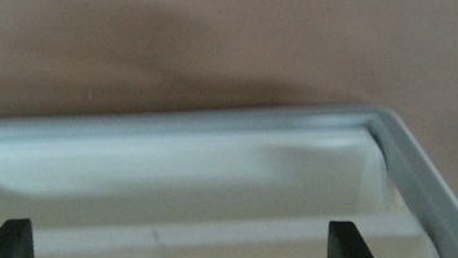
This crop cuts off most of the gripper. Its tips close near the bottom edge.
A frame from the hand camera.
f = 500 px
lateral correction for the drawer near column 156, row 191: left
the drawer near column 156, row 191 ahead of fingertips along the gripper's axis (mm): 132
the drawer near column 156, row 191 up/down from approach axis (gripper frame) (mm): down by 27
